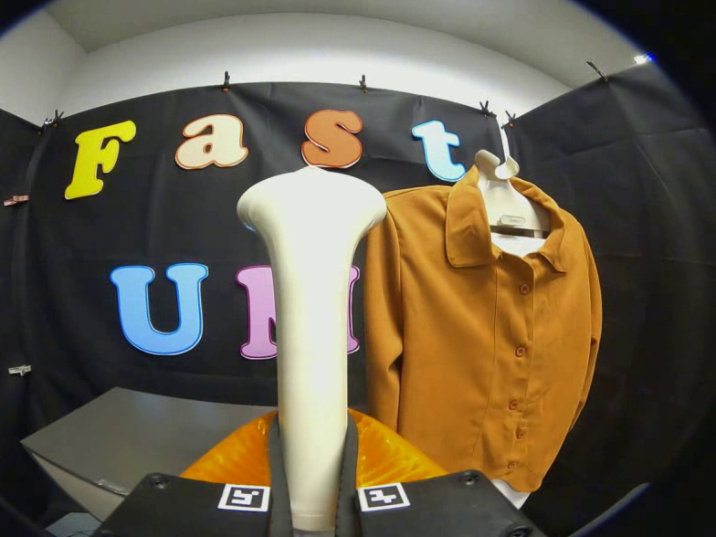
Need to know the nearer one: the point at (243,358) or the point at (521,421). the point at (521,421)
What's the 3D distance the point at (238,297) to the point at (229,211)? approx. 0.305 m
What's farther from the viewpoint: the point at (238,297) or the point at (303,448)? the point at (238,297)
What depth does the camera see the point at (540,171) at? approx. 1.014 m
Along the viewing direction, how far away is the point at (163,167)? approx. 0.773 m
How far is the point at (163,167) away from the point at (540,171)? approx. 1.411 m
